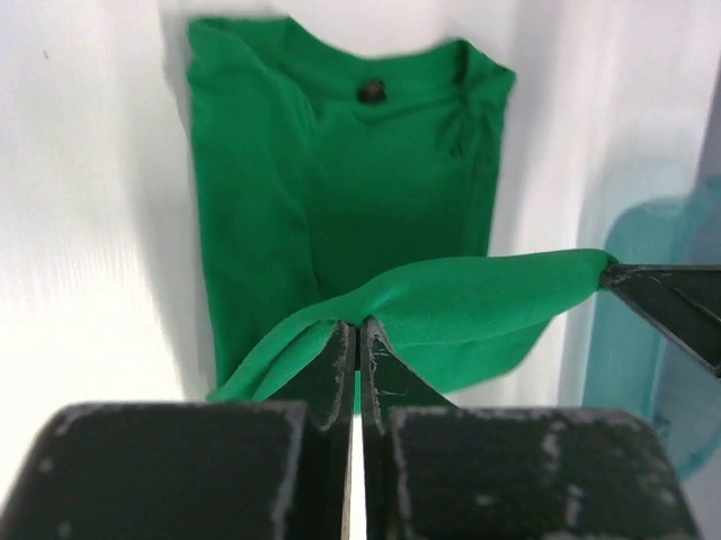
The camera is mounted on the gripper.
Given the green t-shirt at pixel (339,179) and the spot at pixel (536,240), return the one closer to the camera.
green t-shirt at pixel (339,179)
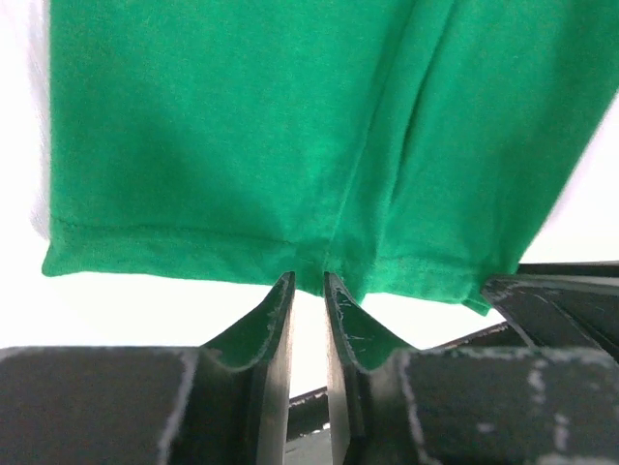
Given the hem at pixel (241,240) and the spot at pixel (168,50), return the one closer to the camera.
spot at pixel (168,50)
